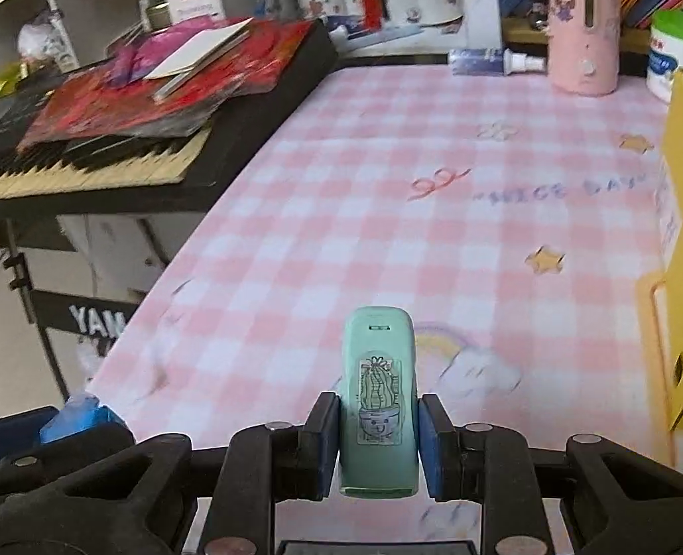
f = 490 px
Query: What distance is the spot at (640, 14) from the camera at, in centimetres?
Result: 51.3 cm
Query: Is the separation between the spot at (184, 456) and the camera under 20 cm? Answer yes or no.
Result: yes
Query: in the picture how much farther away the spot at (18, 28) is than the spot at (207, 467)
Measure in centimetres.
Result: 88.3 cm
Query: How far is the spot at (333, 21) from where the picture was taken, in centimetres?
Result: 72.8 cm
Query: Depth reading at the spot at (546, 360), in centimetres?
Result: 26.7 cm
Query: The spot at (450, 505) from the spot at (184, 456), distance, in centimetres?
Result: 17.7 cm
Query: I'd like the distance from the camera to the spot at (450, 505). Measure in centimetres.
Result: 22.0 cm
